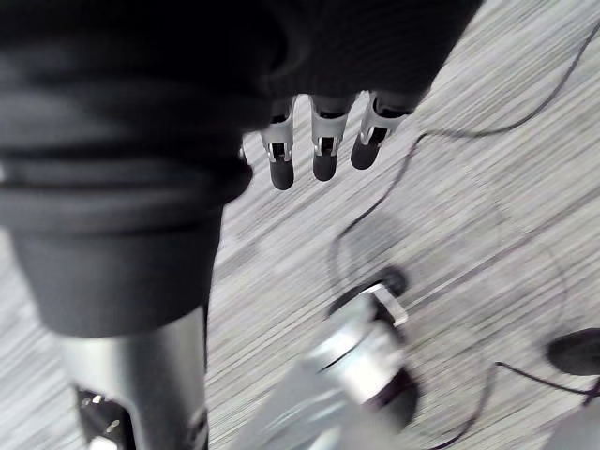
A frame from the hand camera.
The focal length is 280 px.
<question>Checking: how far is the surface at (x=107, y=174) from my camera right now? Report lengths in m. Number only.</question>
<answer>0.047</answer>
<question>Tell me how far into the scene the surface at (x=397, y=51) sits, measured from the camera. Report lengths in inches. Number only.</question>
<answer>2.9</answer>
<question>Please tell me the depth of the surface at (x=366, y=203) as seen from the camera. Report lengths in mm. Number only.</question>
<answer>504</answer>
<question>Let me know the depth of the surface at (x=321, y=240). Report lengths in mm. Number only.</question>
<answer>534</answer>
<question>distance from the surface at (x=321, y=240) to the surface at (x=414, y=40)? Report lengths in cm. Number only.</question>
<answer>46.7</answer>
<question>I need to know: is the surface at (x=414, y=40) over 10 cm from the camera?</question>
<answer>No.</answer>
